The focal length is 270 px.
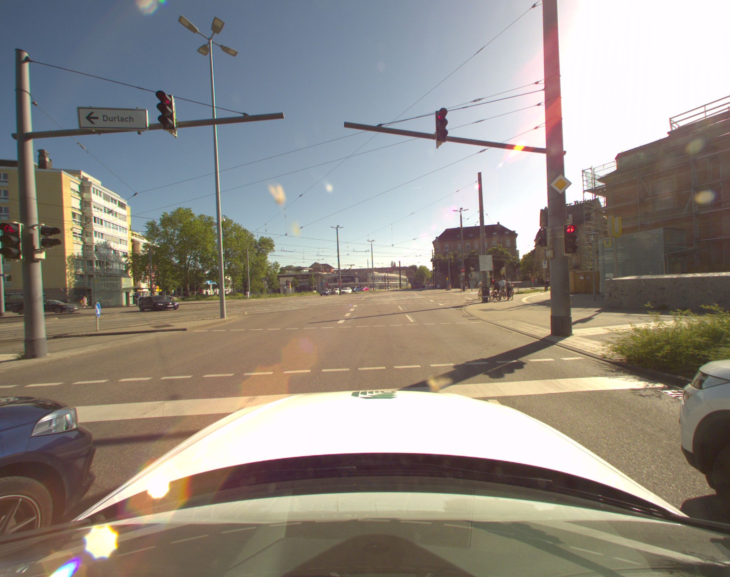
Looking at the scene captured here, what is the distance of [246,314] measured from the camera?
16999 mm

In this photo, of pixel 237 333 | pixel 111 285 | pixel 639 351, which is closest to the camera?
pixel 639 351

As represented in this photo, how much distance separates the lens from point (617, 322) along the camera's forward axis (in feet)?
29.8

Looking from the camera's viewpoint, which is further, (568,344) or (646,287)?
(646,287)

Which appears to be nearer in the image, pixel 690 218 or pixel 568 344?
pixel 568 344

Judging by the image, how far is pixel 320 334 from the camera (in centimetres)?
939

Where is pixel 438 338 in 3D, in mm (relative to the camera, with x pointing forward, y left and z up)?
(8065, -2033, -1498)

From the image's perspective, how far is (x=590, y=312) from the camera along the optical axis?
38.1 ft

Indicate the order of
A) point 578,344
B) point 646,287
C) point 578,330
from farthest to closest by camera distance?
1. point 646,287
2. point 578,330
3. point 578,344

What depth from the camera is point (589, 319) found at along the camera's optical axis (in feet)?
32.9

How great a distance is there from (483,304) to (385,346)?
1486 centimetres

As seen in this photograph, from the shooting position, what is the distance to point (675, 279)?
10950 mm

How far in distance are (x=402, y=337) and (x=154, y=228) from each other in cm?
7028

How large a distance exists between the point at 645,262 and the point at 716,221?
966cm

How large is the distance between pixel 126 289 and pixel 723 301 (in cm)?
5735

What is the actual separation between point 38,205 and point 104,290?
4393 cm

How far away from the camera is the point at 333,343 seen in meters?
7.71

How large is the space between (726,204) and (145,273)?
7684cm

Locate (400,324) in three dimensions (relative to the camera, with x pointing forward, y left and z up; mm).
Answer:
(11091, -1229, -1528)

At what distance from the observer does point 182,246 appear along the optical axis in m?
55.8

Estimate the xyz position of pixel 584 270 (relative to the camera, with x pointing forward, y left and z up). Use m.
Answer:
(30.88, -24.20, 1.85)

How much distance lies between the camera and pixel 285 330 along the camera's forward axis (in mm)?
10510

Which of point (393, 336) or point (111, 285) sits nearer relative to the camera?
point (393, 336)
